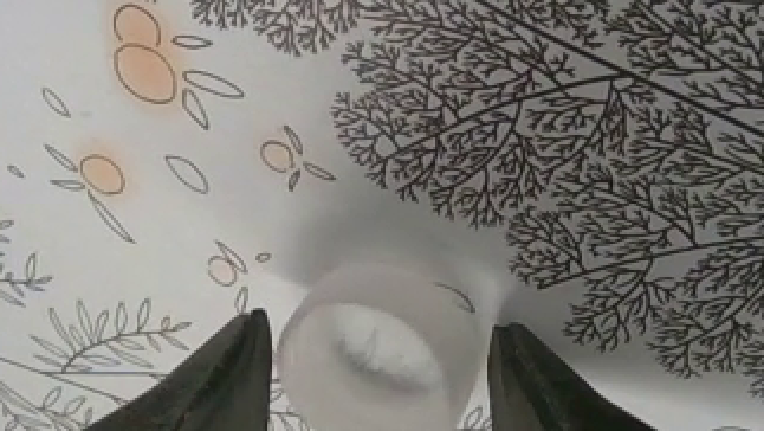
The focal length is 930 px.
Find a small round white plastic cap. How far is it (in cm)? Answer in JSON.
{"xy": [382, 346], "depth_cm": 14.4}
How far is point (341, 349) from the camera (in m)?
0.145
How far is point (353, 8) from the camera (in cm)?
12.7
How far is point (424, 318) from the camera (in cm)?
14.3
